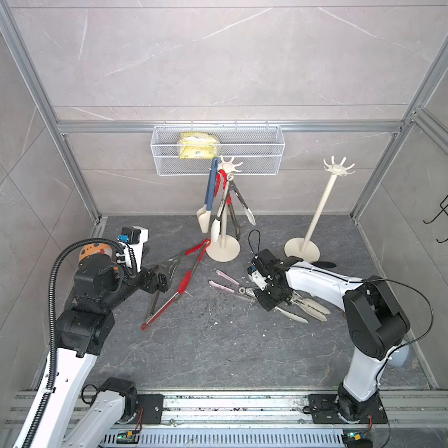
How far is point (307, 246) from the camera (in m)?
1.072
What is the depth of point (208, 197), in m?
0.853
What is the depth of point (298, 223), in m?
1.208
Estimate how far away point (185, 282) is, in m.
0.956
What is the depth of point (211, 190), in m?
0.837
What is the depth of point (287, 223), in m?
1.210
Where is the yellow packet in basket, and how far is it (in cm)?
(193, 145), 88.8 cm
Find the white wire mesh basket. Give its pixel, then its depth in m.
(191, 149), 0.875 m
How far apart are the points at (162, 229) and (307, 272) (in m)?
0.717
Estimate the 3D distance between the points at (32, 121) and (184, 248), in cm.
66.0
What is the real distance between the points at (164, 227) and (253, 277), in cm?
49.1
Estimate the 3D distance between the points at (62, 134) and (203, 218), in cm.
57.5
